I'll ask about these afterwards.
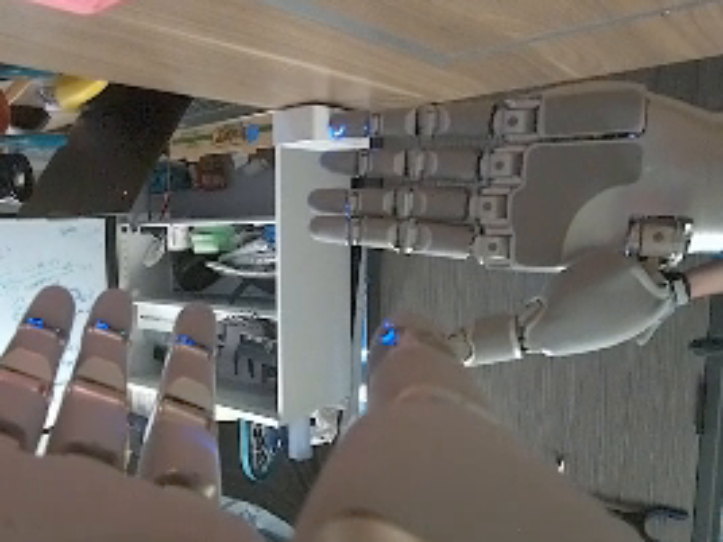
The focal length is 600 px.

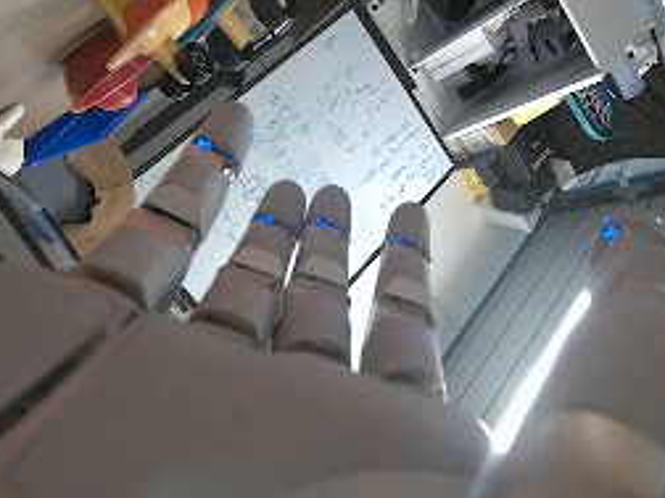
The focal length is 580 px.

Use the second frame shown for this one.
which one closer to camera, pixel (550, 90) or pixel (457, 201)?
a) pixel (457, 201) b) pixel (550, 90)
b) pixel (550, 90)

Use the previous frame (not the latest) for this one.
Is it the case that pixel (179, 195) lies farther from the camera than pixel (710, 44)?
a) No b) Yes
b) Yes

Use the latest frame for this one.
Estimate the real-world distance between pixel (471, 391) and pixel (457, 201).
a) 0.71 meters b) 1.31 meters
a) 0.71 meters

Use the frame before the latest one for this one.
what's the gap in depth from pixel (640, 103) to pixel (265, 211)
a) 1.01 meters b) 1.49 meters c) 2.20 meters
b) 1.49 meters

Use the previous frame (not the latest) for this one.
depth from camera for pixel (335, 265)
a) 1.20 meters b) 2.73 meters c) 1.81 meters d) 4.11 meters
c) 1.81 meters

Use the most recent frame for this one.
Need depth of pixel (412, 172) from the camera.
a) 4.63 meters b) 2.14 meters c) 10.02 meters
b) 2.14 meters

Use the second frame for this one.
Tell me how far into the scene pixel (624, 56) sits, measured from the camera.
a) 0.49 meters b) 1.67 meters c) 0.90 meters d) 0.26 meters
b) 1.67 meters

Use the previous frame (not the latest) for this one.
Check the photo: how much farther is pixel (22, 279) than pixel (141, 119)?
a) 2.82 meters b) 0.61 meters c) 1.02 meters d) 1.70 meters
c) 1.02 meters

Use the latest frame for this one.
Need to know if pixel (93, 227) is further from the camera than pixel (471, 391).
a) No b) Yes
a) No

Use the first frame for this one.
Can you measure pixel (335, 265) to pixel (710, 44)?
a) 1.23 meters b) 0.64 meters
a) 1.23 meters

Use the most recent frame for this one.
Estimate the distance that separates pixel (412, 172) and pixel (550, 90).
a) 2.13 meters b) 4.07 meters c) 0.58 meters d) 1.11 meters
c) 0.58 meters

